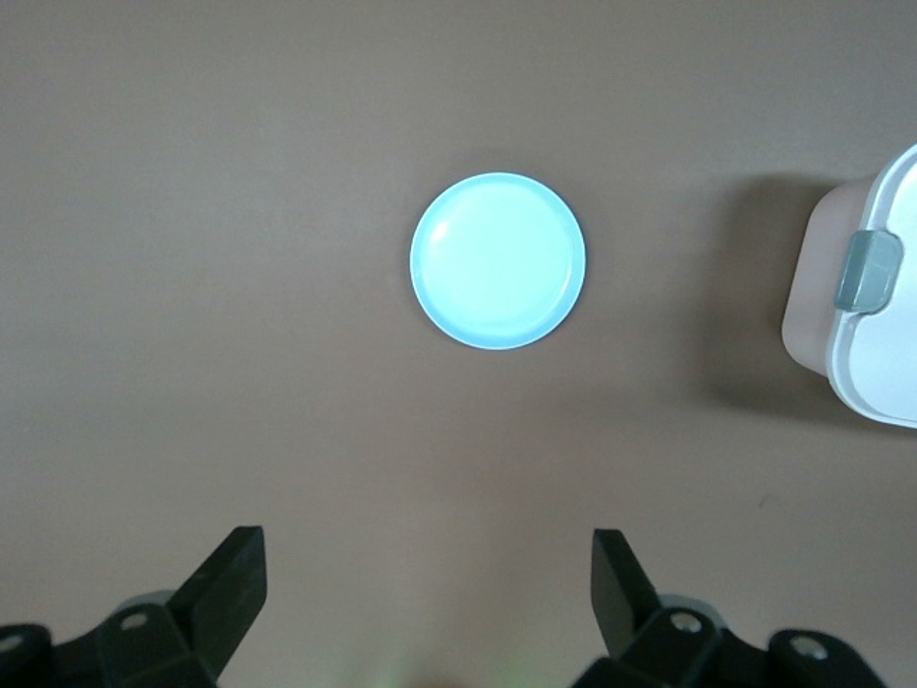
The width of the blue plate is 18.6 cm.
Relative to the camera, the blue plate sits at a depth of 60.0 cm.
